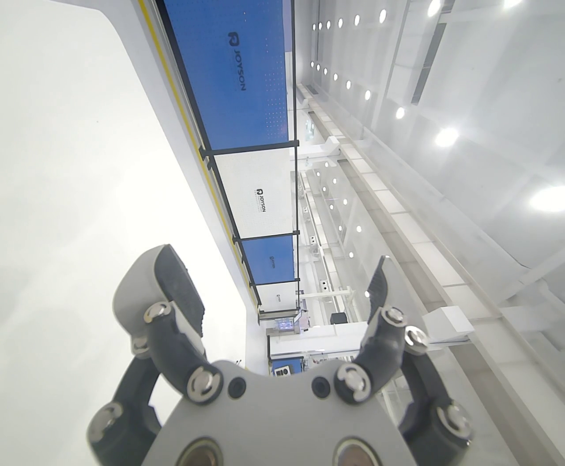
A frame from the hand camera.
What distance separates the surface at <338, 146> from the camera?
(A) 1.62 meters
(B) 2.81 meters
(C) 8.50 meters
(D) 4.89 meters

D

How far does the camera sit from the partition panels near <247, 110>?
(A) 0.89 meters
(B) 0.29 meters
(C) 1.55 meters
(D) 0.51 meters

C

How far is the surface at <493, 392> from where the picture was taken?
(A) 1.36 meters
(B) 2.12 meters
(C) 3.30 meters
(D) 0.87 meters

B

Order the surface at <178, 348> and the surface at <473, 170> by distance to the camera: which is closest?
(A) the surface at <178, 348>
(B) the surface at <473, 170>

A

I need to know which of the surface at <206, 39> and the surface at <365, 23> is farther from the camera.
(A) the surface at <365, 23>
(B) the surface at <206, 39>

A

What's the z-distance of the surface at <341, 180> from the camera?
(A) 5.39 meters
(B) 3.68 meters

A

how far is it the partition panels near <247, 110> to the surface at <206, 39>
(A) 0.49 meters
(B) 0.23 meters

A

Measure the straight-line distance from the surface at <473, 170> to the surface at <341, 180>.
(A) 3.21 meters
(B) 1.63 meters

A

